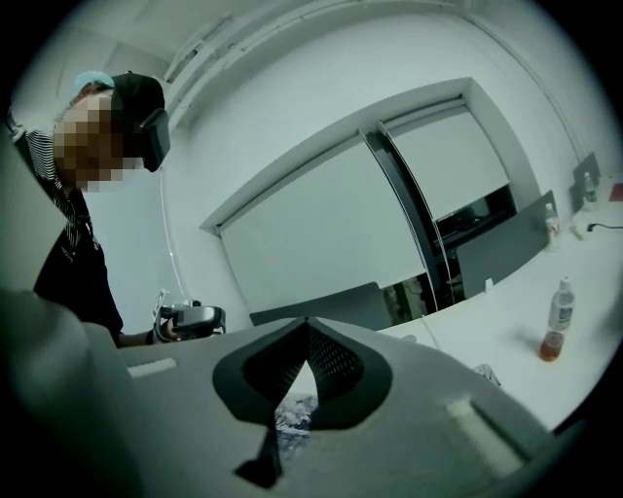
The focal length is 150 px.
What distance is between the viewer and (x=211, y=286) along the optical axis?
95.1 cm

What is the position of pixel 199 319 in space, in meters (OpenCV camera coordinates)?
(-0.166, 0.108, 0.176)

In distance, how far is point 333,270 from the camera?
81.8cm

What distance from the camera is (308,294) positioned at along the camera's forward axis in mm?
890

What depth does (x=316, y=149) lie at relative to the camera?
74.5 cm

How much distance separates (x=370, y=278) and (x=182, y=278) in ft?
3.865

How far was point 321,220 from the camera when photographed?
31.96 inches

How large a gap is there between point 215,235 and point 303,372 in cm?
116.9

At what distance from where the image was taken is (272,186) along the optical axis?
0.919 m

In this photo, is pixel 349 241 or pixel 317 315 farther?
pixel 349 241

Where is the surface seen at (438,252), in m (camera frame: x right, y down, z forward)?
(0.719, 0.029, 0.670)

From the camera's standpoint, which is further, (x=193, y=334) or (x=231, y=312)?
(x=231, y=312)

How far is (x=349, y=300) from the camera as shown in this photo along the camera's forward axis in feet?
2.026

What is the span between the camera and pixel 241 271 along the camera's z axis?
42.32 inches

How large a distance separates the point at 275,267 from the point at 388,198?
78.5 centimetres

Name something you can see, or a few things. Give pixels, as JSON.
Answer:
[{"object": "bottle", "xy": [558, 321]}]

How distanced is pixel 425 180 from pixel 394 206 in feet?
0.823

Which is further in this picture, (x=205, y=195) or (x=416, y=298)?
(x=416, y=298)
